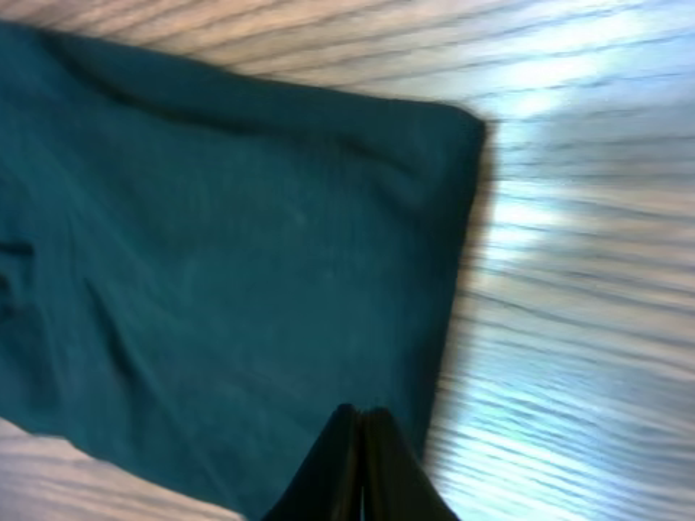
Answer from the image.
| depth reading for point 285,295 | 18.8 cm |
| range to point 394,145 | 15.7 cm |
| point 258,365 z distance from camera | 20.1 cm |
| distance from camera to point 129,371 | 23.8 cm |
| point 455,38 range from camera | 14.3 cm |
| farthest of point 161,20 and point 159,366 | Point 159,366 |
